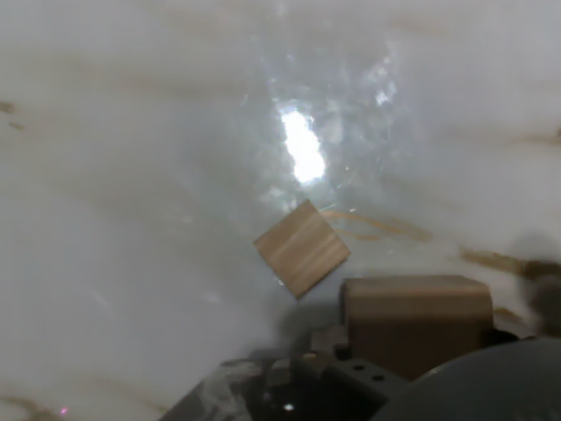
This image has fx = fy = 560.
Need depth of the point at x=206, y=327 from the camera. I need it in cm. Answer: ~26.1 centimeters
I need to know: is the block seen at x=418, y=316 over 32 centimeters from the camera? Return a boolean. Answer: False
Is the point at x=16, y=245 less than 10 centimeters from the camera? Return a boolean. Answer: False
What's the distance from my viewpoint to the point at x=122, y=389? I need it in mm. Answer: ~262 millimeters
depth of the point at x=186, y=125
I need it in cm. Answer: ~26.4 centimeters
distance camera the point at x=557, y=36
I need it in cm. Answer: ~25.8 centimeters
